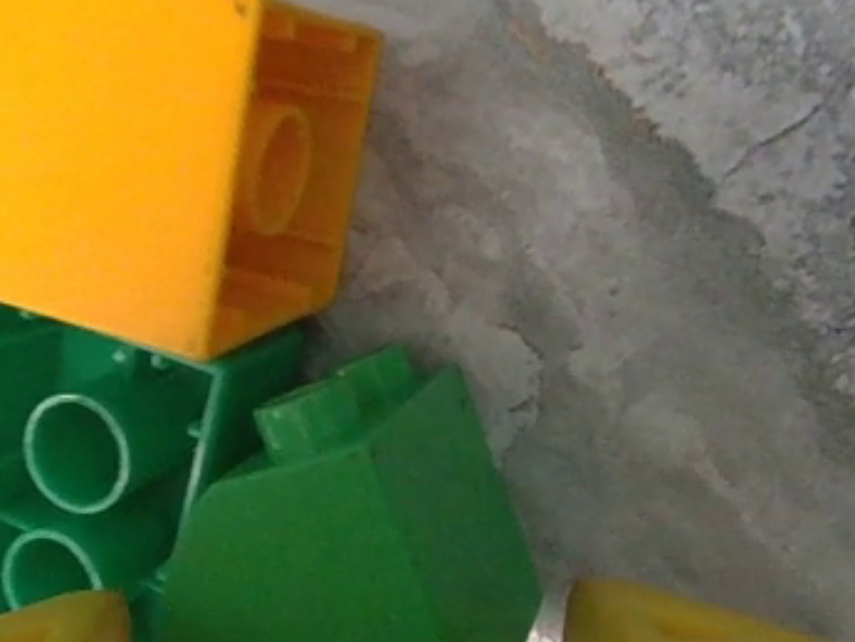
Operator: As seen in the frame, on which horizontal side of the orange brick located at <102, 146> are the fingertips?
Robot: right
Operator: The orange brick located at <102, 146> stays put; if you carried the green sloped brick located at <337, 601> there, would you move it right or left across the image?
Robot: left
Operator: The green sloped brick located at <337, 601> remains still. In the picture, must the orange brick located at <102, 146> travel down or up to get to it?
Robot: down
